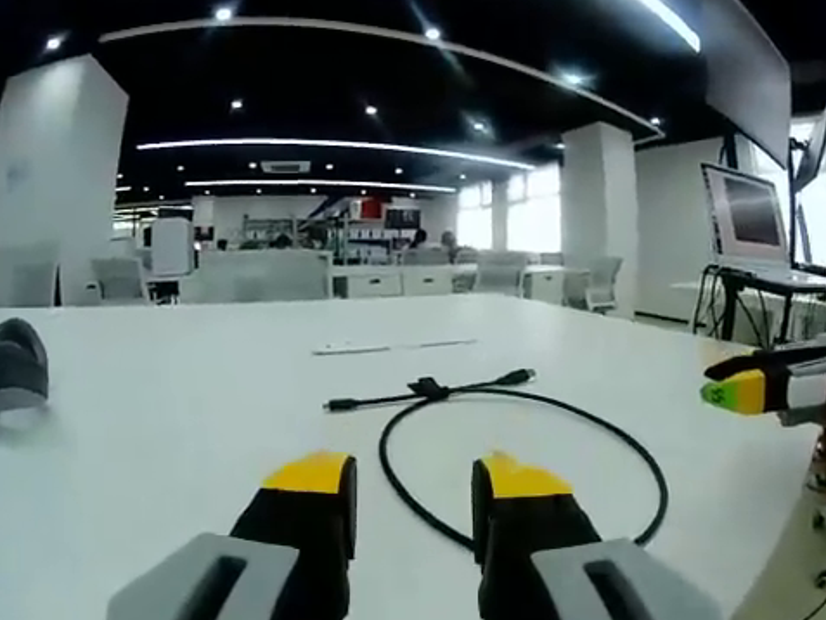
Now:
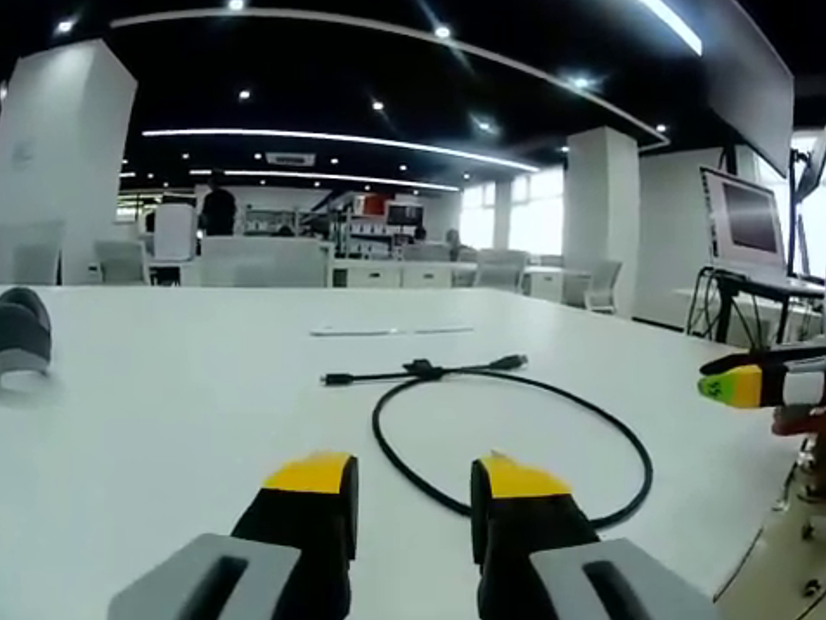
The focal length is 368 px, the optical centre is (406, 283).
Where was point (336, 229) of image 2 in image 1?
[334, 235]
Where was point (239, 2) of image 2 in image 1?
[228, 12]
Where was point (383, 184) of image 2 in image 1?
[379, 188]
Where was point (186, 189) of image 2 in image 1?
[182, 201]
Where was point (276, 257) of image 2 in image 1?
[274, 268]
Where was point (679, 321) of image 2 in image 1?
[683, 315]
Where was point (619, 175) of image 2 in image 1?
[615, 170]
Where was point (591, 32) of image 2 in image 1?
[582, 28]
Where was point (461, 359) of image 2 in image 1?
[467, 376]
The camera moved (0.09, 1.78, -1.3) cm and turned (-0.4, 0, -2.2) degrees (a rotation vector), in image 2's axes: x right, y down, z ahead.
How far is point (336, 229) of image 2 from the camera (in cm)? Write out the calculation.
Same point in image 1: (334, 235)
Lens distortion: small
With the camera's turn undone = (334, 235) rotated by (0.4, 0, 2.2) degrees = (336, 230)
Parallax in y = 230 - 229 = 1 px, too small to triangulate
Depth: about 589.8 cm
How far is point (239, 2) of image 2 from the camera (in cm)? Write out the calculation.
Same point in image 1: (228, 12)
Lens distortion: too large to triangulate
Depth: about 181.0 cm
